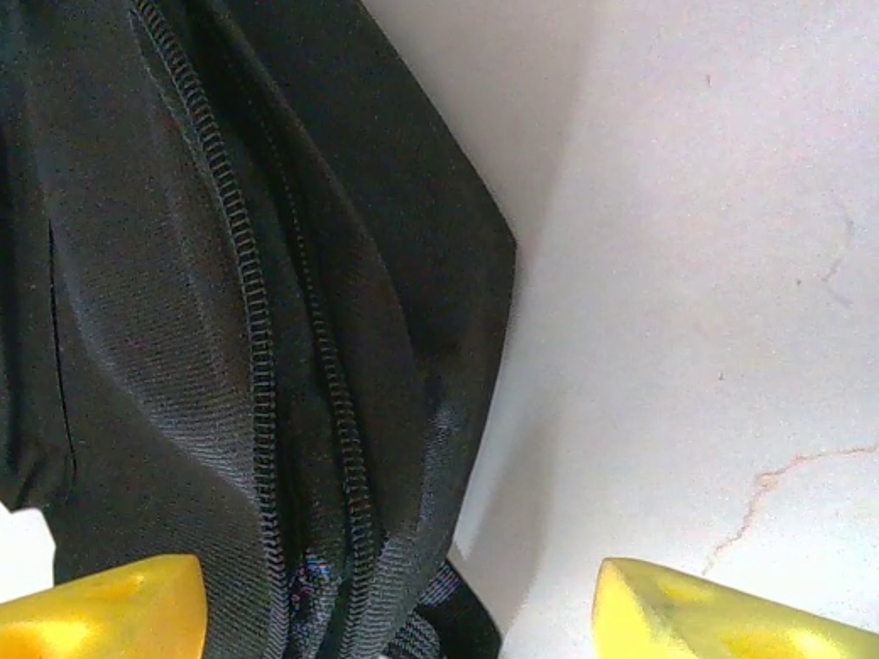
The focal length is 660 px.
Were the zip located at (x=188, y=88) moved across to the gripper's other side, would it appear left of the gripper in the image? No.
If I push the zip located at (x=188, y=88) from its left side, will it move away from the centre or toward the centre of the photo? Toward the centre.
